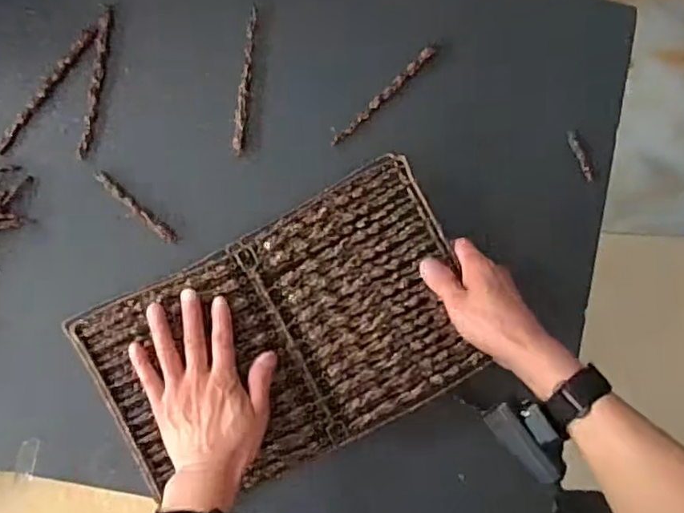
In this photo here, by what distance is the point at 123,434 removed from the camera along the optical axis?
1.805 feet

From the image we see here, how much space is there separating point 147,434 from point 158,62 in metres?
0.368

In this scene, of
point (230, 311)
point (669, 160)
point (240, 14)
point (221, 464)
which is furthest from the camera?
point (669, 160)

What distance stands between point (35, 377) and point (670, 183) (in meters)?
1.543

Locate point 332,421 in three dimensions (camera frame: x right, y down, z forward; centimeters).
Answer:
(-1.0, 15.8, 57.0)

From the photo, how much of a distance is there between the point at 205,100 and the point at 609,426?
0.470 m

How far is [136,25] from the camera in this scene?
570 millimetres

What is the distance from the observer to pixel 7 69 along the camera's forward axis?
0.556 metres

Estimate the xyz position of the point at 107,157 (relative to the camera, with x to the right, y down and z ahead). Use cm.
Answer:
(-23.0, -9.7, 55.7)

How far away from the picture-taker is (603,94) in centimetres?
62.5

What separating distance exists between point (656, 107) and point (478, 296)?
4.203 feet

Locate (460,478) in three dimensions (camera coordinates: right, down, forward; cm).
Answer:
(13.1, 24.7, 67.8)

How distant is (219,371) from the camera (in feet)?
1.739

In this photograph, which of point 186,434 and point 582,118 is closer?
point 186,434

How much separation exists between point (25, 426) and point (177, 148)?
308mm

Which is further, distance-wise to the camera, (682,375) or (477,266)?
(682,375)

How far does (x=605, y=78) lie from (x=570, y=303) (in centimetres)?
23.9

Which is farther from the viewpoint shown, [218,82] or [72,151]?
[218,82]

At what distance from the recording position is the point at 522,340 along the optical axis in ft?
1.622

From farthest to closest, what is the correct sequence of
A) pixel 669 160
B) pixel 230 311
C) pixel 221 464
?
1. pixel 669 160
2. pixel 230 311
3. pixel 221 464

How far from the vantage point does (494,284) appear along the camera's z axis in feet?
1.735

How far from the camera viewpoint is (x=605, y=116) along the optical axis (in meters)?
0.630

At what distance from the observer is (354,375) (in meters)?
0.568
